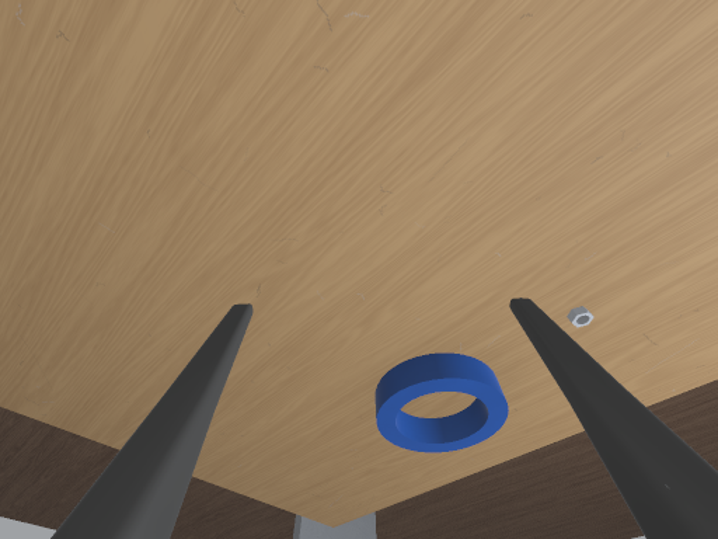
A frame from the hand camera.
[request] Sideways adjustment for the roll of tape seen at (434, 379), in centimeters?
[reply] right by 4.6 cm
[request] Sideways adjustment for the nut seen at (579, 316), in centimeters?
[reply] right by 14.6 cm
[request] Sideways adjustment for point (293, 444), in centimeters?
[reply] left by 7.6 cm
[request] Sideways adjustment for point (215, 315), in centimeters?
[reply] left by 11.2 cm
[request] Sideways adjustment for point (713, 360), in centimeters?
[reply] right by 27.9 cm
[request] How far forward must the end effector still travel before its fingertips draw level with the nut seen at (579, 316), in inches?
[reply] 2.5 in
